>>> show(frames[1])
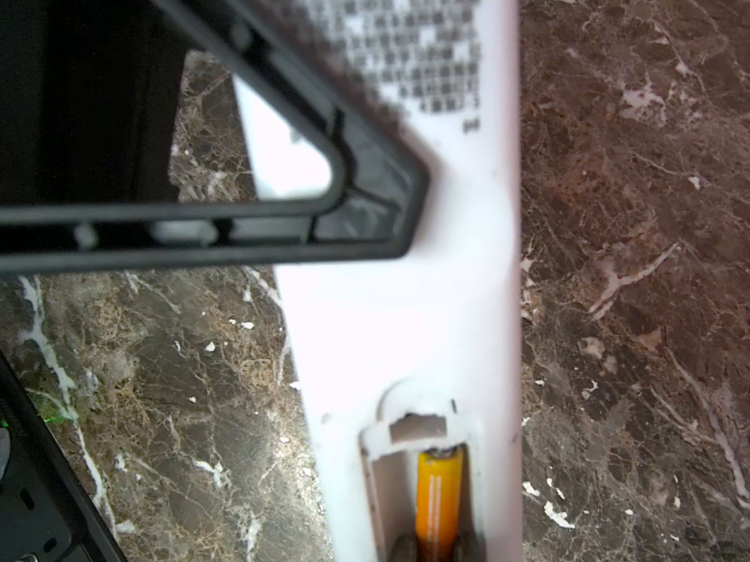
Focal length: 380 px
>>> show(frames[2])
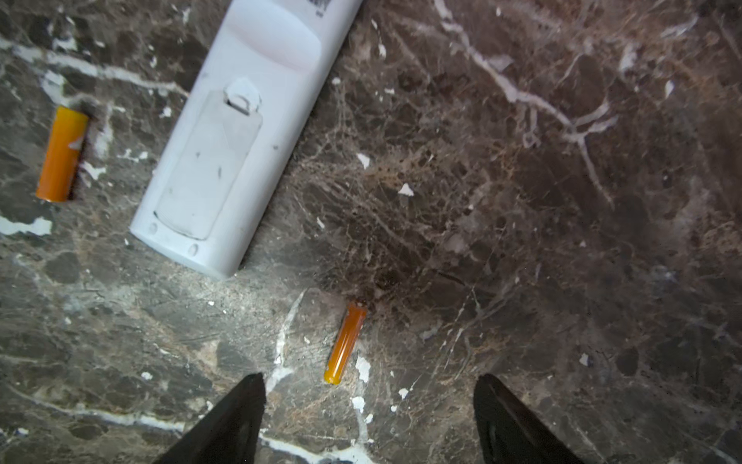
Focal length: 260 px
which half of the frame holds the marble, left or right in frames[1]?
right
